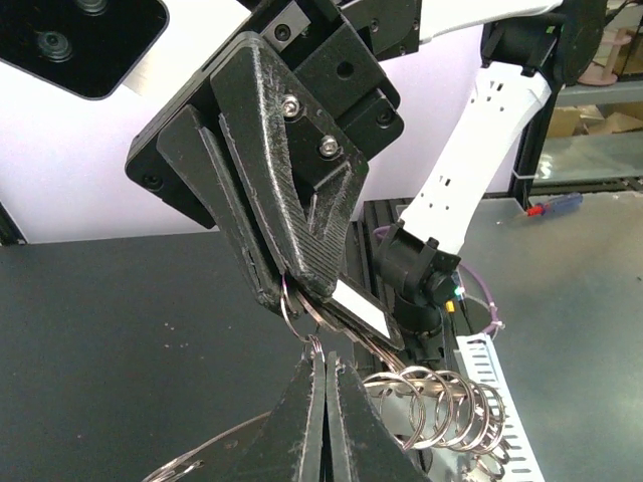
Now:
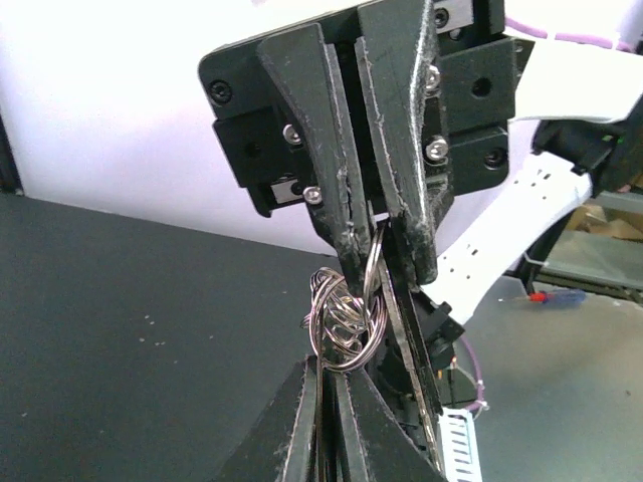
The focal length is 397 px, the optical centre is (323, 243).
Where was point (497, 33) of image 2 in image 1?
moved
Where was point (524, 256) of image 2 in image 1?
[514, 174]
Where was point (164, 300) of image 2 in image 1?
[178, 305]
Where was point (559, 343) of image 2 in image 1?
[563, 249]
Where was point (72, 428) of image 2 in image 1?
[125, 437]
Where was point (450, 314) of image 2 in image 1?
[439, 248]
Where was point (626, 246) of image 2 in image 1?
[628, 138]
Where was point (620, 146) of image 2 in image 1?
[563, 34]
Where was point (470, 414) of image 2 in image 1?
[488, 336]
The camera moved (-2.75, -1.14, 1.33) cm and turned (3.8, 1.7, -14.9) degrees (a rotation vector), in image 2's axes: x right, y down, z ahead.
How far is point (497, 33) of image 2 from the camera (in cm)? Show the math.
In image 1: it moved, so can't triangulate
Depth by eye: about 12.5 cm
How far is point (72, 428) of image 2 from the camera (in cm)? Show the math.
In image 1: (125, 437)
Lens distortion: small
Corrected for the turn = (125, 437) rotated by (-3.8, -1.7, 14.9) degrees = (54, 411)
Disparity in x = 54 - 72 = -18 px
Pixels from centre = 54 - 323 = -269 px
Depth = (focal length * move right - pixels from centre * move ahead) / disparity = (397 * (-2.75) - (-269) * 1.33) / (-18) = (-1091.75 - (-357.77)) / (-18) = -733.98 / (-18) = 40.8 cm
